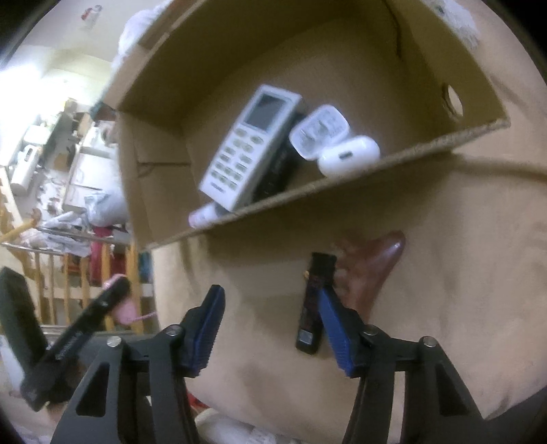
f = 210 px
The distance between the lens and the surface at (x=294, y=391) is 15 cm.
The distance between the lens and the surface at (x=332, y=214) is 16 cm.
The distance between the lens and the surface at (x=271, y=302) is 18 cm.
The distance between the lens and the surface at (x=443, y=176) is 11 cm.
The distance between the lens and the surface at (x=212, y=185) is 18 cm.
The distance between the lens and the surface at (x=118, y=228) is 166 cm.
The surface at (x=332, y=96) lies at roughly 15 cm from the camera.
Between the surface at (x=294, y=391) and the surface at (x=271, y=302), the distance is 9 cm.
